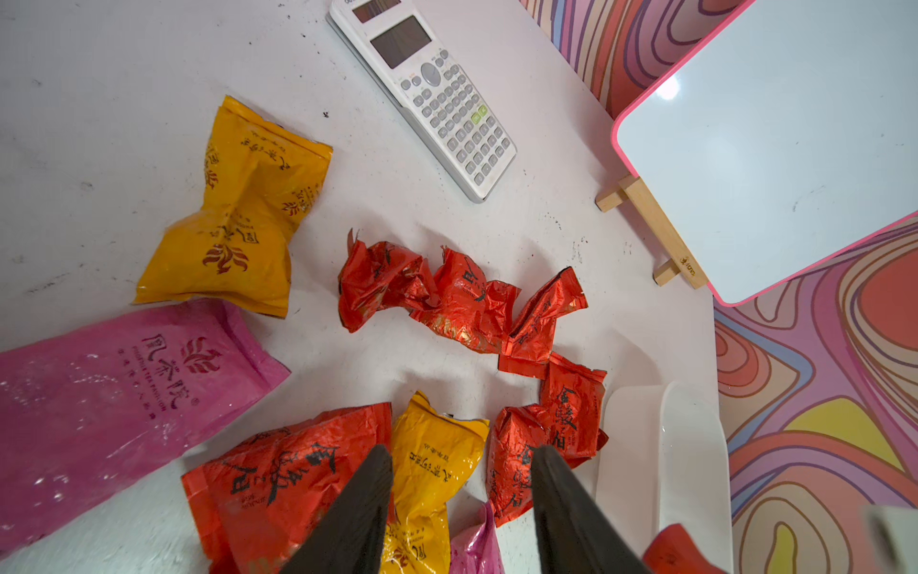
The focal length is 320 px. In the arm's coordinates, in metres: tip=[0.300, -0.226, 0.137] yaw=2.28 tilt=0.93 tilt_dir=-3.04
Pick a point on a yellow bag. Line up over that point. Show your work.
Yellow bag: pixel (432, 461)
Going straight down, the gripper lands at: (355, 426)
Gap right in the picture: about 0.048 m
Gap up in the picture: about -0.023 m
Picture right, in the arm's axes = (cos(yaw), sin(yaw)) = (cos(2.28), sin(2.28)) = (-0.651, 0.759)
Picture up, in the arm's axes = (-sin(yaw), cos(yaw)) = (-0.759, -0.651)
Move = gap right * picture right + gap up * picture up = 0.048 * (-0.651, 0.759) + (-0.023) * (-0.759, -0.651) = (-0.014, 0.051) m
Target = tip + move = (0.300, -0.226) + (-0.014, 0.051) = (0.286, -0.175) m
Distance to move = sqrt((-0.014)^2 + 0.051^2) = 0.053 m
Already lined up (within 0.02 m)? 0.053 >= 0.02, so no
